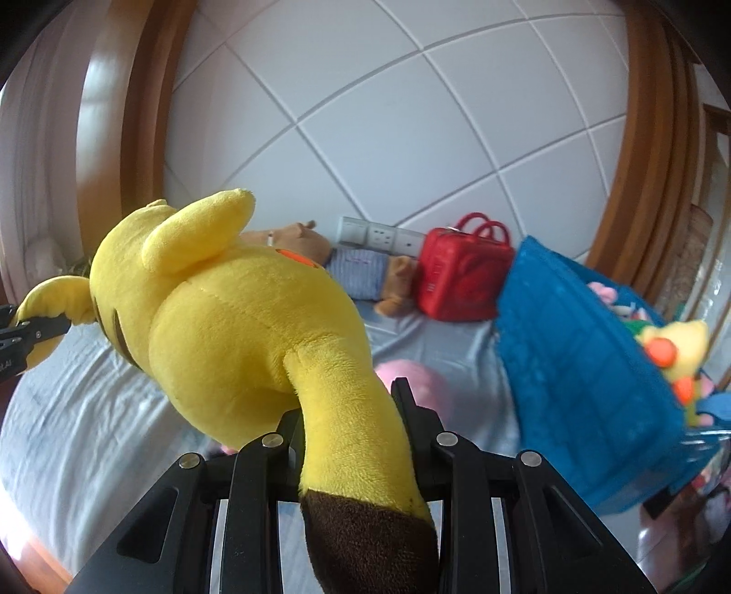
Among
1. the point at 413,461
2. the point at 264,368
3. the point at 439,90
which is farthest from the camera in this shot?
the point at 439,90

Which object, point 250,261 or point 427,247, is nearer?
point 250,261

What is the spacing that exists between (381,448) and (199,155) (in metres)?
0.96

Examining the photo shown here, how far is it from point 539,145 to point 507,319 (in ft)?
1.91

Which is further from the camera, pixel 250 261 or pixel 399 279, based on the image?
pixel 399 279

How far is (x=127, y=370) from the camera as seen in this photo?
38.5 centimetres

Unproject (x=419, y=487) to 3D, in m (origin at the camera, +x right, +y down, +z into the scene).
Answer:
(0.016, 0.046, 0.063)

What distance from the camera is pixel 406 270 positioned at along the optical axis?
68.0cm

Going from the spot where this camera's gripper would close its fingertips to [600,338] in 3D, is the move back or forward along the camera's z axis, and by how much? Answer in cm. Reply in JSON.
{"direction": "forward", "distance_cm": 14.6}

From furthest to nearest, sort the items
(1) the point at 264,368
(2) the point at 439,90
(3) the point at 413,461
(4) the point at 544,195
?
(4) the point at 544,195 > (2) the point at 439,90 > (1) the point at 264,368 > (3) the point at 413,461

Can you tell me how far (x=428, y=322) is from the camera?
0.75 metres

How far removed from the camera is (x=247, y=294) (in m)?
0.10

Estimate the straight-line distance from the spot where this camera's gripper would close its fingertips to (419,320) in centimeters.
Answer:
63.0

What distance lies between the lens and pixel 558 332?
382 mm

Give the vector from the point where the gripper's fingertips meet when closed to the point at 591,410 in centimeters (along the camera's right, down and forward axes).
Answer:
(29.6, 9.0, 12.3)

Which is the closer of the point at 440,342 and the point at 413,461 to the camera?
the point at 413,461

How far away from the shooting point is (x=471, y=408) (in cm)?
50.8

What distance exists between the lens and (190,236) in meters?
0.09

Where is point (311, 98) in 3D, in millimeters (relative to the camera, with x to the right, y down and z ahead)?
(-134, -597, 615)

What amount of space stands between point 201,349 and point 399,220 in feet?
2.59

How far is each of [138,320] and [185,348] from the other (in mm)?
30

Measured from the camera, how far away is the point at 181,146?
0.66 m

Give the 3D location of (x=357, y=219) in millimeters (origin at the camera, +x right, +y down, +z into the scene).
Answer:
(-5, -272, 801)

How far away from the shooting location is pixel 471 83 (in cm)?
56.3

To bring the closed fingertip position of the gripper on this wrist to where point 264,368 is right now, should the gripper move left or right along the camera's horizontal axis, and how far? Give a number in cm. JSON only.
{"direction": "left", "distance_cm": 3.4}

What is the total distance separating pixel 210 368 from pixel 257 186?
81.0cm

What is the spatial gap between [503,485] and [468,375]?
577mm
